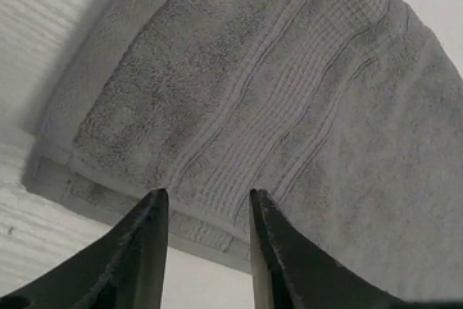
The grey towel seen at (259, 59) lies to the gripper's right.
